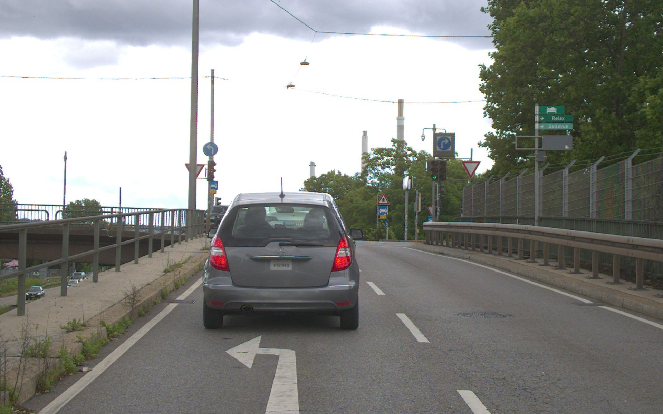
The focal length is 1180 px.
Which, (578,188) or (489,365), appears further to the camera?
(578,188)

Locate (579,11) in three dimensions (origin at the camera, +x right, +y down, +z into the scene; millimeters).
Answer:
(6432, -4881, 30433)

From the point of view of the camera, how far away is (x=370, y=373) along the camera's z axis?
33.3ft

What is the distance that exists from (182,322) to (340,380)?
4674 millimetres

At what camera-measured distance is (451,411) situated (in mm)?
8470

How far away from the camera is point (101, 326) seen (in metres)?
12.4

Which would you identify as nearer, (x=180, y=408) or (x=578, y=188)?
(x=180, y=408)

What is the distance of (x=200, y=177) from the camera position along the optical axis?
48838 millimetres

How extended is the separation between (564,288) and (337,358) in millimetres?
10225

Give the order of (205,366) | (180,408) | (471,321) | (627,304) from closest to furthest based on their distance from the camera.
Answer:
1. (180,408)
2. (205,366)
3. (471,321)
4. (627,304)

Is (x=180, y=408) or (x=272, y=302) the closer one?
(x=180, y=408)

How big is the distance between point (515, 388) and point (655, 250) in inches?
337

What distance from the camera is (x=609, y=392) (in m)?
9.37

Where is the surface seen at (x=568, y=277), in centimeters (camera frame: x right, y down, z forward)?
(431, 133, 2127)

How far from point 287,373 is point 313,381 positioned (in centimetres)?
43

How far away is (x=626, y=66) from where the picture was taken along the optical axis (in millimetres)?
31682

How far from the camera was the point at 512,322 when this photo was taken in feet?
47.7

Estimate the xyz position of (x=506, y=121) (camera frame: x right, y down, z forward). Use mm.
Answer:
(5415, -2452, 36144)

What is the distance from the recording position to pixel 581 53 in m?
30.4

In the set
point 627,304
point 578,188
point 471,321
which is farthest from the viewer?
point 578,188

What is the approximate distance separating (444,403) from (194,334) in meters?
4.61

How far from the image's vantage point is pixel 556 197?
2872cm

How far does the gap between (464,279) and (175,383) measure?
13369 millimetres
